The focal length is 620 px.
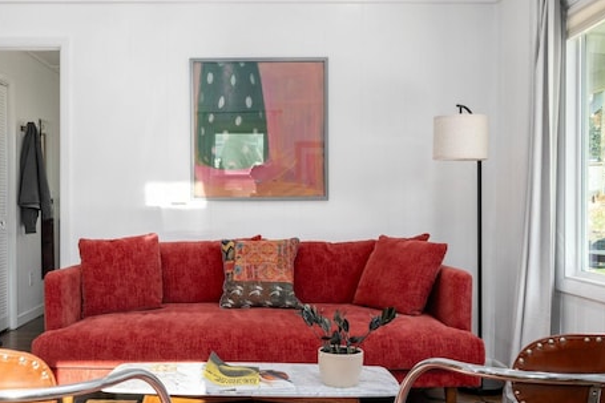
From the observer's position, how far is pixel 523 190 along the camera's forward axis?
3.93 m

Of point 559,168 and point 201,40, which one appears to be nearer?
point 559,168

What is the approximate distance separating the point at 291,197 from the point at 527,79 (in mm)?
1678

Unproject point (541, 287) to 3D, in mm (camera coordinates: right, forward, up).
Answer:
(1293, 3433, -470)

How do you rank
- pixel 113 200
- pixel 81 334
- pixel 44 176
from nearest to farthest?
pixel 81 334, pixel 113 200, pixel 44 176

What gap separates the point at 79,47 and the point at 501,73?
2.93m

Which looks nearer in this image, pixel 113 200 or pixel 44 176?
pixel 113 200

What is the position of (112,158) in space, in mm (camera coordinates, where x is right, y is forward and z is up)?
(-1328, 4248, 297)

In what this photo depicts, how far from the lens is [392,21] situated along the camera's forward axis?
4.41 meters

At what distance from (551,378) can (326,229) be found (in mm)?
2956

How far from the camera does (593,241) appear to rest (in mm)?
3380

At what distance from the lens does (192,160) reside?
14.0 ft

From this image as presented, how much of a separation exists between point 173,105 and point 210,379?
7.90ft

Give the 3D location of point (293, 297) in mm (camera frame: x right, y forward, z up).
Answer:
(-58, 3709, -576)

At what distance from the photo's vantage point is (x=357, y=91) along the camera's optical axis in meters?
4.39

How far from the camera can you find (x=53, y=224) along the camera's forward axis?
6.23 metres

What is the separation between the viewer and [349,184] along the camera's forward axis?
14.3ft

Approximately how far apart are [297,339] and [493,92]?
94.1 inches

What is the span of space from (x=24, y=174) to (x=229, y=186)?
2276mm

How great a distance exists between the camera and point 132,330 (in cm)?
315

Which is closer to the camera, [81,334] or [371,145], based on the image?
[81,334]

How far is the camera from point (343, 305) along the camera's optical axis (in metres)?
3.84

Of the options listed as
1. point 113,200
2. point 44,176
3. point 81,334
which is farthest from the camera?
point 44,176
